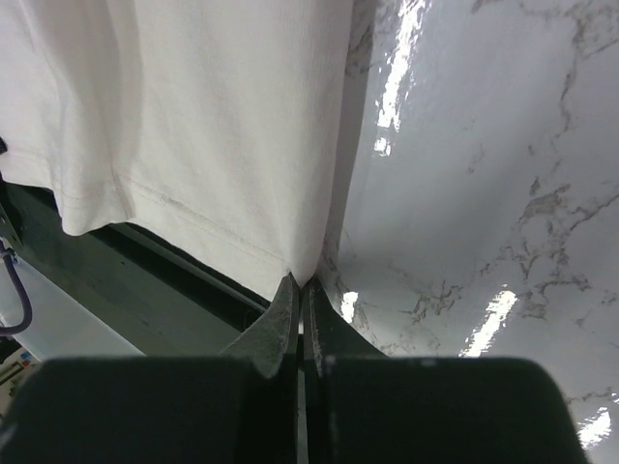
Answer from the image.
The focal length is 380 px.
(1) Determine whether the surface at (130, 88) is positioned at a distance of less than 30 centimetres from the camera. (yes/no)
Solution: yes
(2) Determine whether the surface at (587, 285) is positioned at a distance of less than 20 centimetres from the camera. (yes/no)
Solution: yes
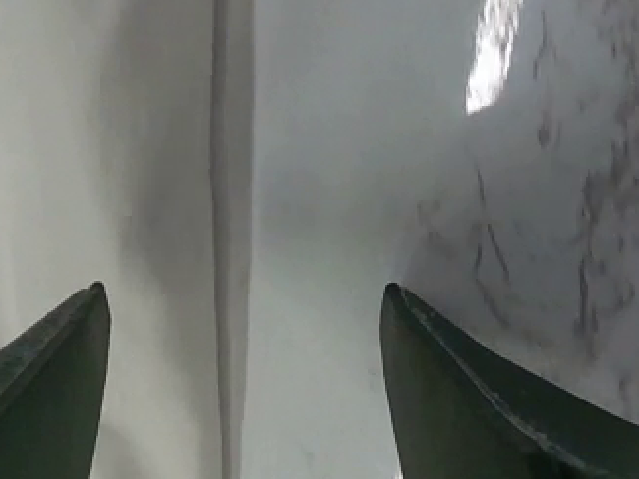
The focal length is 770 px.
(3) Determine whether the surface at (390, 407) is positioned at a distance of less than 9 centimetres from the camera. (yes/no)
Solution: no
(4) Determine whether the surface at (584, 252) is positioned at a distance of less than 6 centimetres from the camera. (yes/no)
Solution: no
